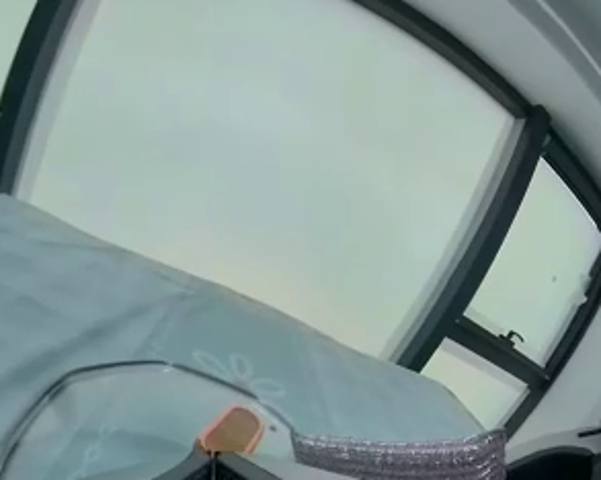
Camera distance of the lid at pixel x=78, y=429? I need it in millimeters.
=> 172 millimeters.
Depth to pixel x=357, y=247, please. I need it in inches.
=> It's 45.3 inches away.
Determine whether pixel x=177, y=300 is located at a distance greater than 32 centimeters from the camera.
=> yes
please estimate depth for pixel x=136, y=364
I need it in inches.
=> It's 11.4 inches away.
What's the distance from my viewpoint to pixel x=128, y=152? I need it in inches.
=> I'd estimate 37.0 inches.
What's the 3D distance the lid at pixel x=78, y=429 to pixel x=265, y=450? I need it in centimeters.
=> Estimated: 18.3 centimeters.
